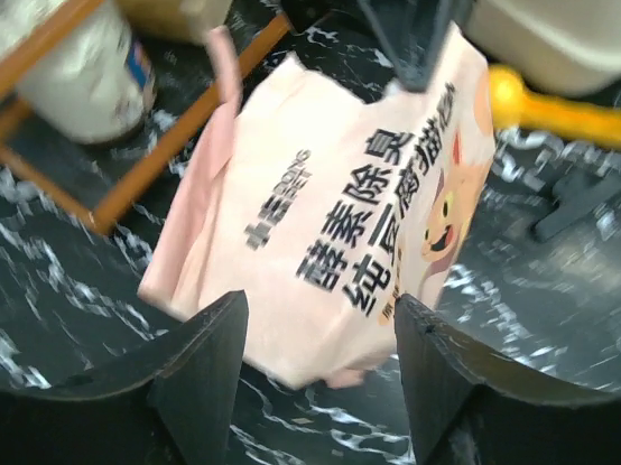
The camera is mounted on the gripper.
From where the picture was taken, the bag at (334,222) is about 23.8 cm away.
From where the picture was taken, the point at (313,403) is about 37.4 cm away.
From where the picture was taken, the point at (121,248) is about 43.9 cm away.
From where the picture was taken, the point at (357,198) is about 24.3 cm away.
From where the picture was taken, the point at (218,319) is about 11.1 cm away.
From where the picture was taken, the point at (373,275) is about 23.2 cm away.
